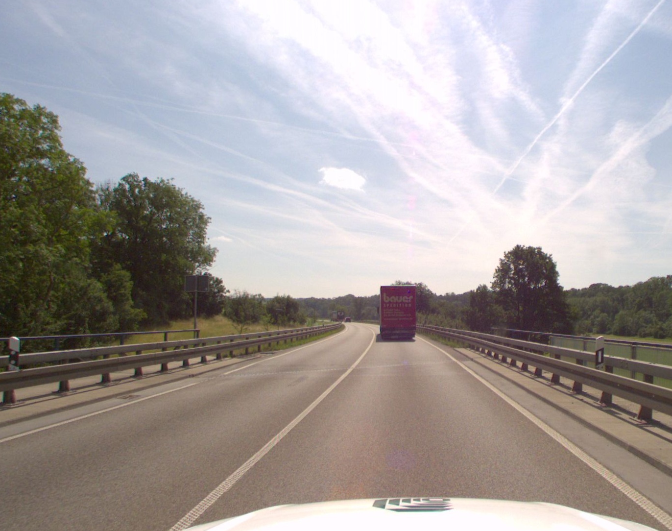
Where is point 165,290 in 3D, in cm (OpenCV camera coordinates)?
(-2596, 420, 7945)

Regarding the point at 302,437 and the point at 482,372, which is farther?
the point at 482,372

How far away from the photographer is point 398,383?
36.1 ft

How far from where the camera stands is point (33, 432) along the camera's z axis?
721cm

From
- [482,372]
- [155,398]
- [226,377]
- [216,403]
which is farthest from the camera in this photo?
[226,377]

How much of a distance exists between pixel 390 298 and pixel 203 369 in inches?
787

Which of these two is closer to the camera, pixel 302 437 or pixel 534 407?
pixel 302 437

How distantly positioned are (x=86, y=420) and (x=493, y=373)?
9420 mm

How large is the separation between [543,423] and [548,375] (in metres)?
5.39

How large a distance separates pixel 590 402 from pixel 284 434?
5.06 metres

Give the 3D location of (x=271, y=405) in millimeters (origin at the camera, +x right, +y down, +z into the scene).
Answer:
(-1127, 2518, 8688)

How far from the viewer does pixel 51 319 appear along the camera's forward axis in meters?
37.8

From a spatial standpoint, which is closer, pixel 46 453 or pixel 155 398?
pixel 46 453

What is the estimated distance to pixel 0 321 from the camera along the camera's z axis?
114 feet

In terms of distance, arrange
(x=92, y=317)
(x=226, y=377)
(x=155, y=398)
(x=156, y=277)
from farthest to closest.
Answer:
(x=156, y=277), (x=92, y=317), (x=226, y=377), (x=155, y=398)

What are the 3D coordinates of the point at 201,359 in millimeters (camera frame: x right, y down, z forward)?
(-4538, 3277, 17080)

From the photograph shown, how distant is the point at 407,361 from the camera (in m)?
16.9

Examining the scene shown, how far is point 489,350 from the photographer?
698 inches

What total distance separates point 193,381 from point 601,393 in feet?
32.2

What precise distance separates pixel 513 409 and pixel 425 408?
147 cm

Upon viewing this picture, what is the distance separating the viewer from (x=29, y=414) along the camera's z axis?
8130 mm

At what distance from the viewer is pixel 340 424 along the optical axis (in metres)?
6.79

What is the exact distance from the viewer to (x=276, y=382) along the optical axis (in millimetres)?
12067
